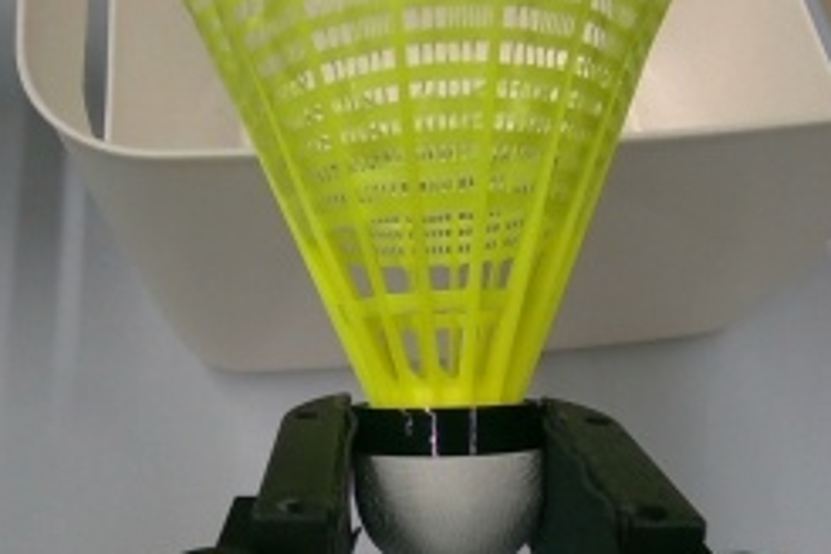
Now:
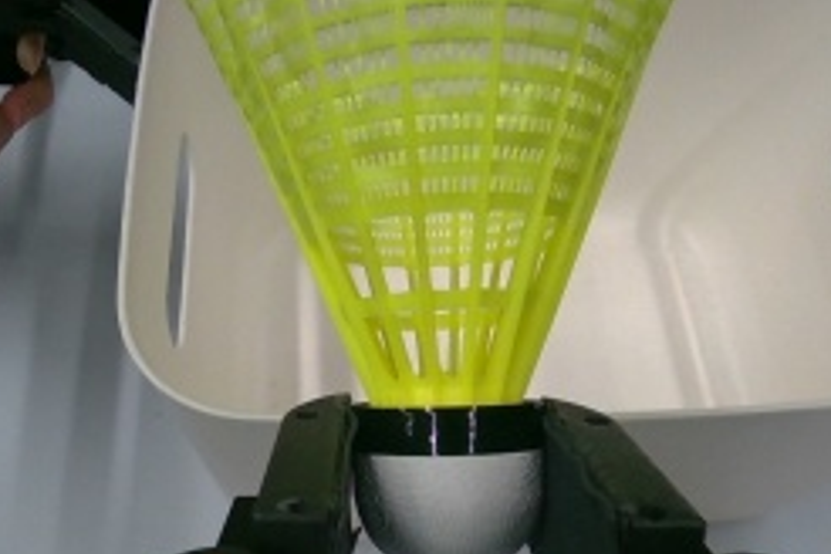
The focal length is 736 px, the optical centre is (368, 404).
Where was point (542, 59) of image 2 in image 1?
moved
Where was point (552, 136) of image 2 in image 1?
moved
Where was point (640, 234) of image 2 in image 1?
hidden
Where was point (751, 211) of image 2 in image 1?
[705, 25]
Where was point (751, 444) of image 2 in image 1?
[693, 196]
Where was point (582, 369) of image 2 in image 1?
hidden
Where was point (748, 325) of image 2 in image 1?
hidden
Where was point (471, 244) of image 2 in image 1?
moved
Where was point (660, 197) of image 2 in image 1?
hidden
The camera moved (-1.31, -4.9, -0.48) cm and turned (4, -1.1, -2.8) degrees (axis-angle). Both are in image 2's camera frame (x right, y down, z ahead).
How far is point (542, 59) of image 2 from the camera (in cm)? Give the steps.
Match in image 1: it moved, so can't triangulate
Estimated depth: about 8.0 cm
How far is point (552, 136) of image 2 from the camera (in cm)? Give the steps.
Match in image 1: it moved, so can't triangulate
Estimated depth: about 8.3 cm
